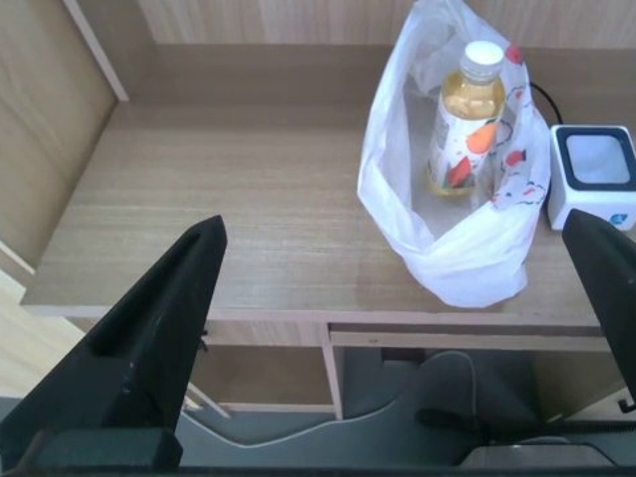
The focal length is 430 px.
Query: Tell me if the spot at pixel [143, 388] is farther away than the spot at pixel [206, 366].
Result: Nope.
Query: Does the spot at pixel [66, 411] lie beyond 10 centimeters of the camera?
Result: Nope.
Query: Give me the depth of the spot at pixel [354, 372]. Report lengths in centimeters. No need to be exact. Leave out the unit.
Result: 111
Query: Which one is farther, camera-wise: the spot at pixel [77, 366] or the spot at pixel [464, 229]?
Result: spot at pixel [464, 229]
